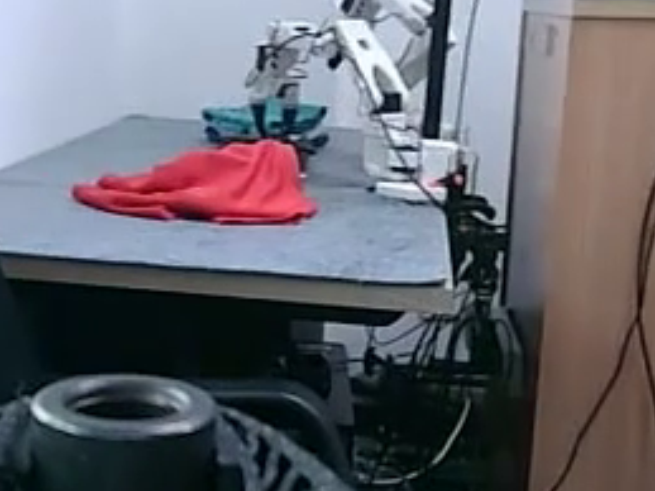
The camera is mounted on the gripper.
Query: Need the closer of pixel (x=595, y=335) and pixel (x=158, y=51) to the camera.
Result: Pixel (x=595, y=335).
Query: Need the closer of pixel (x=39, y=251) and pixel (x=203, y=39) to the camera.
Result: Pixel (x=39, y=251).
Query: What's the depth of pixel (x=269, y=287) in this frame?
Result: Approx. 40.6 in.
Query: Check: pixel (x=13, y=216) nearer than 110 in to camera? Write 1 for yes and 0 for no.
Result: 1
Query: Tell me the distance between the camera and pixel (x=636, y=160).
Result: Approx. 41.0 in.
